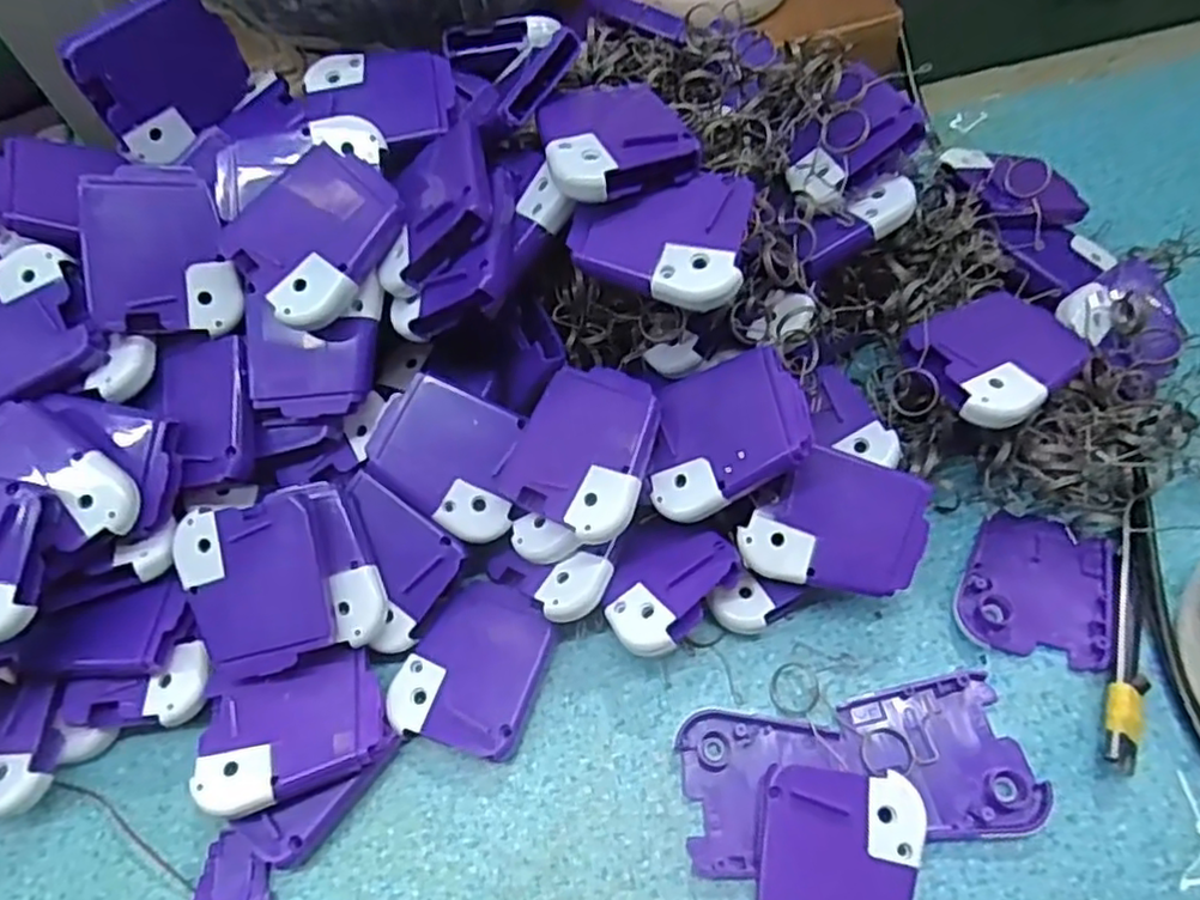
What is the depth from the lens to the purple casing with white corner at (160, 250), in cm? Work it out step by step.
Edges: (160, 168), (160, 333)
Real size across the line of sight ≈ 6.2 cm
Size in pixels = 333 − 168 = 165 px
Focal length ≈ 770 px
Distance from the camera = focal length × real size ÷ size in pixels = 770 × 6.2 ÷ 165 = 28.9 cm
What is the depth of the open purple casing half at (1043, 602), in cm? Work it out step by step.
Edges: (956, 592), (1113, 631)
Real size across the line of sight ≈ 6.3 cm
Size in pixels = √((1113 − 956)² + (631 − 592)²) = 162 px
Distance from the camera = focal length × real size ÷ size in pixels = 770 × 6.3 ÷ 162 = 29.9 cm
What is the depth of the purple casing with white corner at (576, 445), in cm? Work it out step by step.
Edges: (635, 378), (551, 521)
Real size across the line of sight ≈ 6.2 cm
Size in pixels = √((635 − 551)² + (521 − 378)²) = 166 px
Distance from the camera = focal length × real size ÷ size in pixels = 770 × 6.2 ÷ 166 = 28.8 cm
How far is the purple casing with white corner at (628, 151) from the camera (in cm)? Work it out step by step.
Edges: (541, 141), (698, 142)
Real size across the line of sight ≈ 5.6 cm
Size in pixels = √((698 − 541)² + (142 − 141)²) = 157 px
Distance from the camera = focal length × real size ÷ size in pixels = 770 × 5.6 ÷ 157 = 27.5 cm
